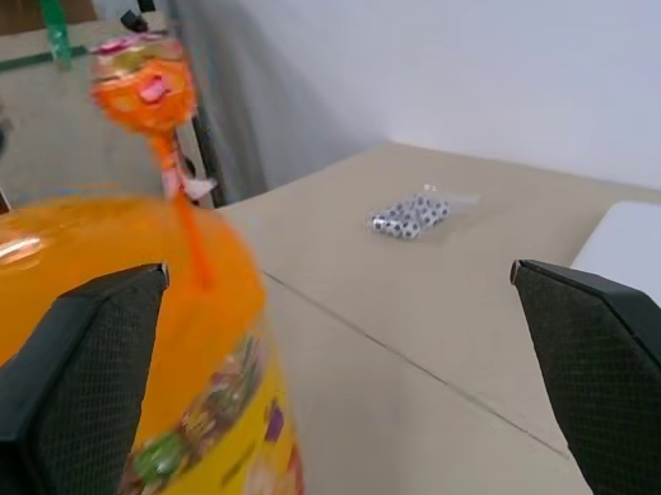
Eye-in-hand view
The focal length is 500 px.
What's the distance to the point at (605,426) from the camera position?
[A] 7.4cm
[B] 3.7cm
A
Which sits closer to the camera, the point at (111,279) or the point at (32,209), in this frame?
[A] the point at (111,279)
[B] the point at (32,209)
A
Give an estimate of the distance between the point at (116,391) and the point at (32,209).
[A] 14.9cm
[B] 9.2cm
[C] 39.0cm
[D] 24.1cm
A
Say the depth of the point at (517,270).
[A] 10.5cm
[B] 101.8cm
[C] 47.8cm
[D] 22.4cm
A
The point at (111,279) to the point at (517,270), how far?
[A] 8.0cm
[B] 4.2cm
A
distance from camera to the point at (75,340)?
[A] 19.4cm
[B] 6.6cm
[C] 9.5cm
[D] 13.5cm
B
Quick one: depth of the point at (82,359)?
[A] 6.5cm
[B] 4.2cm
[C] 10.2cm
A
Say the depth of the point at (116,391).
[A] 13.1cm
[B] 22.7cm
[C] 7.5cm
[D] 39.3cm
C
